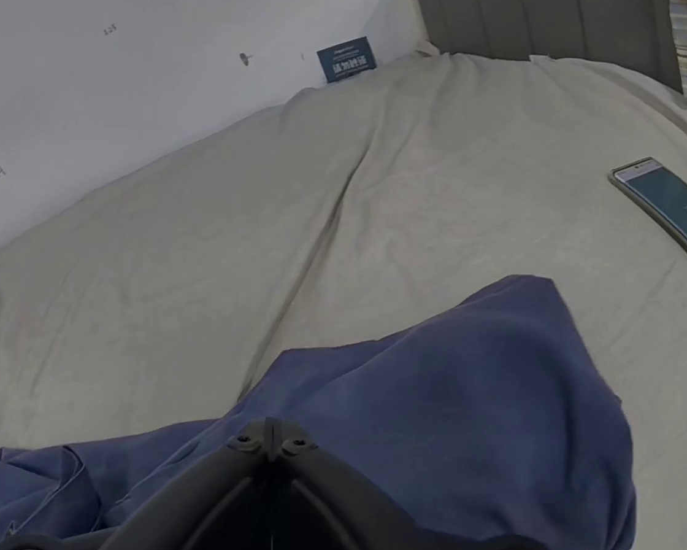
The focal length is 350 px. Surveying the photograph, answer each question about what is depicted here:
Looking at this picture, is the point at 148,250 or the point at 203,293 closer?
the point at 203,293

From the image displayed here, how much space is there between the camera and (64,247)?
21.23 inches

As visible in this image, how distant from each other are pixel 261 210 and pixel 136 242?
0.21 m

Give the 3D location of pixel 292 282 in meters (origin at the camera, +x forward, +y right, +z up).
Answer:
(0.285, -0.042, -0.006)

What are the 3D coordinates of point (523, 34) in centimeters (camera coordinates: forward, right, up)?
(57.1, 41.0, 49.1)

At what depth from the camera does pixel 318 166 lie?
0.44 meters

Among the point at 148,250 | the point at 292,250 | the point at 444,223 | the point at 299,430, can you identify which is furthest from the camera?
the point at 148,250

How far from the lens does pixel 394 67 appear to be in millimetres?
875

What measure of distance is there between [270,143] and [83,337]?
46.0cm

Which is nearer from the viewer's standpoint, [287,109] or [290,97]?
[287,109]

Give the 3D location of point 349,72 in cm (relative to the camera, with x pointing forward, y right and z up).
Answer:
(102.5, 4.6, 65.9)

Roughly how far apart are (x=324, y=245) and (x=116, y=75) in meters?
1.02

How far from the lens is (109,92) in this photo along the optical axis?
819 mm

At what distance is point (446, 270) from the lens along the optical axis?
25.2 centimetres

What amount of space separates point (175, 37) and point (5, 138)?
0.71m

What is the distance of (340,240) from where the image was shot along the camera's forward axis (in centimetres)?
30.6

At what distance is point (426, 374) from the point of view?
0.14 metres

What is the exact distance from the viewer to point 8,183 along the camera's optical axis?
0.83 meters

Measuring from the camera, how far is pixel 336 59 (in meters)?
0.99

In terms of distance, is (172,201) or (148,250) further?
(172,201)

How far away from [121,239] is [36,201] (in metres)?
0.90

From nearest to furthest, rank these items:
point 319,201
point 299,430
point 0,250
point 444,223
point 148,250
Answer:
point 299,430 → point 444,223 → point 319,201 → point 148,250 → point 0,250

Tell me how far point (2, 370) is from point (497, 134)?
684 mm
